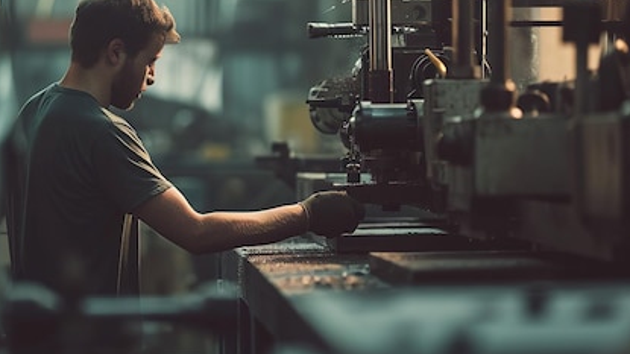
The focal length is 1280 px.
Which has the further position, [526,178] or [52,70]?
[52,70]

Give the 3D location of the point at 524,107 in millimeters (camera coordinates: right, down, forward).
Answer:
(286, -95, 1753)

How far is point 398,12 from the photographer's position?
8.30ft

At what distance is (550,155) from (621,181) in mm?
267

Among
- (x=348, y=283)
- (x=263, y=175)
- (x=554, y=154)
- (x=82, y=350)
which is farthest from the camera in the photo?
(x=263, y=175)

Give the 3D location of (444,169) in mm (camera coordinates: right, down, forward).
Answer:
(182, -11, 1807)

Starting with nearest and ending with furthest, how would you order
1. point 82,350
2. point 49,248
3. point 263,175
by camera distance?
point 82,350
point 49,248
point 263,175

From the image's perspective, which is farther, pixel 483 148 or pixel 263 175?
pixel 263 175

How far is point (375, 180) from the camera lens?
2427mm

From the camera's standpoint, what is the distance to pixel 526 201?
1.70 metres

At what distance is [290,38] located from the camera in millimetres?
5504

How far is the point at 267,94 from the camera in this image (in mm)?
5441

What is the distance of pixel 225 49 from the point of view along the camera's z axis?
5431mm

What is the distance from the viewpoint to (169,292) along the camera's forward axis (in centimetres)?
474

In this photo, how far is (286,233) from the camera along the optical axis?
2485mm

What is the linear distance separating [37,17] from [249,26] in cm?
90

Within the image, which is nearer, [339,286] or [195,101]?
[339,286]

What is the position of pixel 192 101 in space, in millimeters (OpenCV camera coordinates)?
(-519, -320, 5379)

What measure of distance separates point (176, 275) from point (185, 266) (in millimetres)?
51

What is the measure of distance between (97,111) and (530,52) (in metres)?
0.96

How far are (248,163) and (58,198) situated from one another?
2506mm

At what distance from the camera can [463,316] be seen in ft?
3.03

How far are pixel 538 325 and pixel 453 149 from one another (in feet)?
2.53
